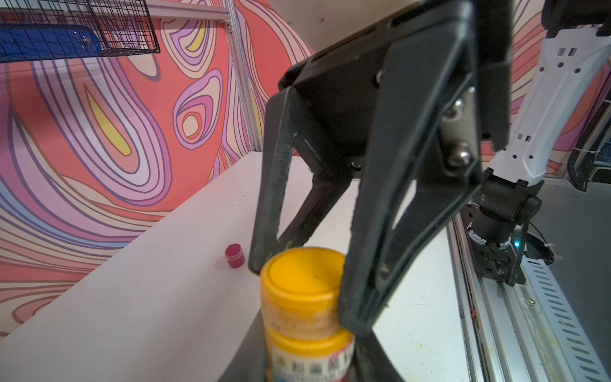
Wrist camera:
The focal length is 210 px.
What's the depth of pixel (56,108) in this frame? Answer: 40.2 centimeters
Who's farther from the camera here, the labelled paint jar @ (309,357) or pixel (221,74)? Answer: pixel (221,74)
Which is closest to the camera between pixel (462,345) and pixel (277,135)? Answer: pixel (277,135)
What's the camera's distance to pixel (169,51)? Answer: 57.7 centimeters
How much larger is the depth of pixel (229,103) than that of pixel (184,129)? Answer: 15.5 centimeters
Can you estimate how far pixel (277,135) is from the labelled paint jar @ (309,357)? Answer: 7.6 centimeters
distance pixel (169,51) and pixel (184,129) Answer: 19.1 centimeters
